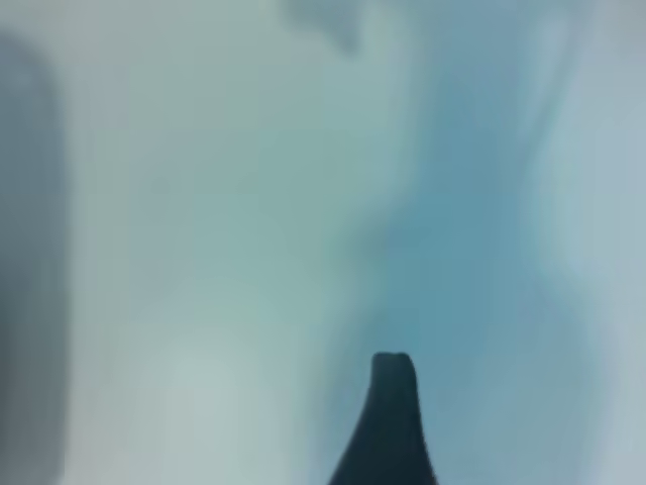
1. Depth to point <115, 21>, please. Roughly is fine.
It's 6 in away.
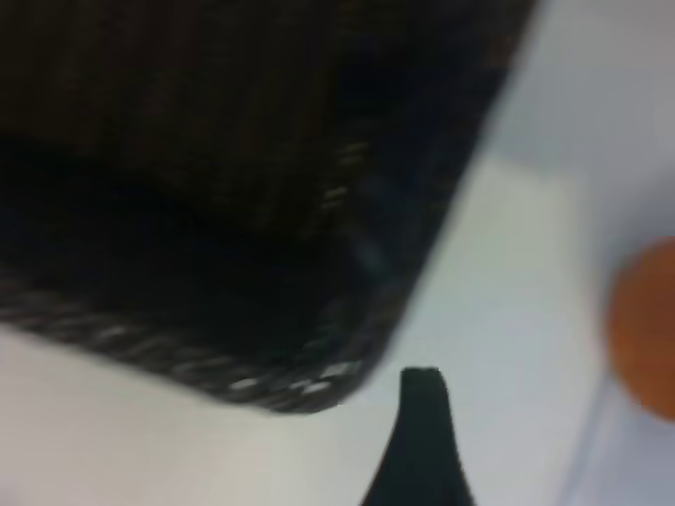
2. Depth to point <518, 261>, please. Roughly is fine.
It's 11 in away.
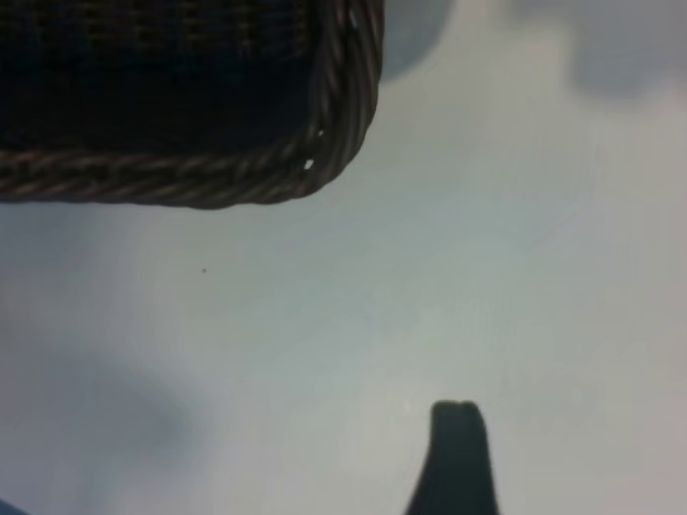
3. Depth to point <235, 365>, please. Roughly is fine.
It's 13 in away.
